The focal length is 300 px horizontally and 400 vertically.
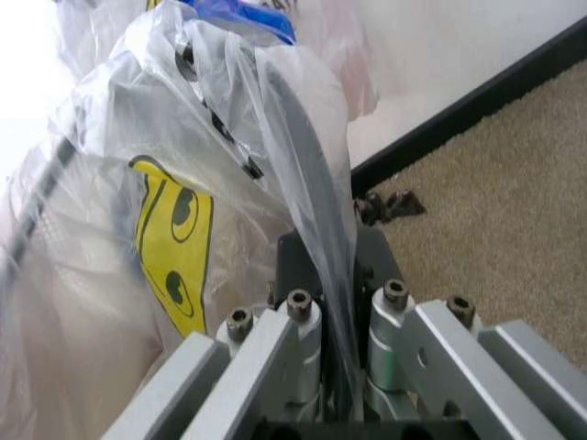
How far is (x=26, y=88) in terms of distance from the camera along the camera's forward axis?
41.7cm

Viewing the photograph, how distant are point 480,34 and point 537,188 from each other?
17.6 cm

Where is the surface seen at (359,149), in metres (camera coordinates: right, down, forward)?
(0.117, -0.092, 0.509)

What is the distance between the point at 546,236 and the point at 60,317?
49.6 centimetres

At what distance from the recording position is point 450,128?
1.597 feet

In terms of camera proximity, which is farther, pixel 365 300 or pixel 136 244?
pixel 136 244

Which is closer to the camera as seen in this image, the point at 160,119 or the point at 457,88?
the point at 160,119

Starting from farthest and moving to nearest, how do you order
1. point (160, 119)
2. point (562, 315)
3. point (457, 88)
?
1. point (457, 88)
2. point (562, 315)
3. point (160, 119)

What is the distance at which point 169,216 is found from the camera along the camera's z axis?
149 mm

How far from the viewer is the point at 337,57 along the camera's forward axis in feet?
1.000

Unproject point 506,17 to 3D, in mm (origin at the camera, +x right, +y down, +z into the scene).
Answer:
(291, -207, 399)

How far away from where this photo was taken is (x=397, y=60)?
0.423m

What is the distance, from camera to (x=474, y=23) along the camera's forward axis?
1.314 feet

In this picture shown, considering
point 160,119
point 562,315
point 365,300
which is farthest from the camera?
point 562,315

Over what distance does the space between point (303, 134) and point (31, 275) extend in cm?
16.2

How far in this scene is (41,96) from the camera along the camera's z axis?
42.5 centimetres

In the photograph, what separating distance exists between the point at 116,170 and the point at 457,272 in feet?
1.379

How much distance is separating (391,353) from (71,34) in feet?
1.365

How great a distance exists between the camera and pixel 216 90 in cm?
11.7

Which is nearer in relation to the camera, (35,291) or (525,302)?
(35,291)

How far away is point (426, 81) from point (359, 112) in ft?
0.599

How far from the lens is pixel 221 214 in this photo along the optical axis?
13.8 cm

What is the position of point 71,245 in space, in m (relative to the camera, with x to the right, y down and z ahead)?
(-0.121, 0.010, 0.163)
